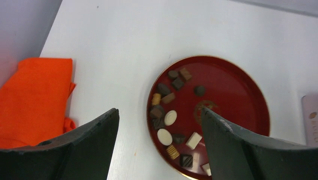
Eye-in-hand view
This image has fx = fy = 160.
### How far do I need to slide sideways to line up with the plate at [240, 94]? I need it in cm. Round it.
21cm to the right

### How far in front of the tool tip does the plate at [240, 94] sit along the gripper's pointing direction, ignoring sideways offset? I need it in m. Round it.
0.18m

